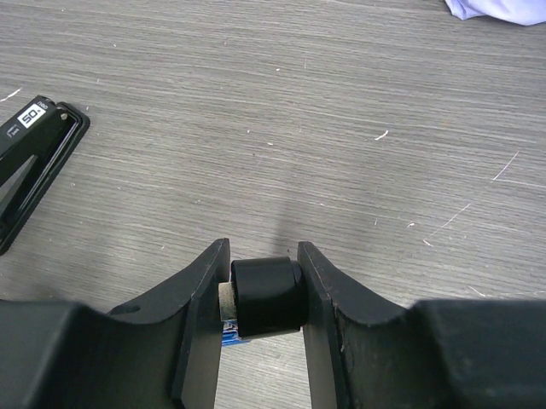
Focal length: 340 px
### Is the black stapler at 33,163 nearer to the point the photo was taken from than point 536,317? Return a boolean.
False

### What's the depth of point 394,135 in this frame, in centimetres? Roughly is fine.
26 cm

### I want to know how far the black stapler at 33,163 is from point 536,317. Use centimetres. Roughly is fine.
35 cm

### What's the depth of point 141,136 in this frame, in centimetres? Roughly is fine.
29 cm

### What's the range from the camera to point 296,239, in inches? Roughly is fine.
10 in

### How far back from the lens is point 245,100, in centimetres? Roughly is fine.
28 cm

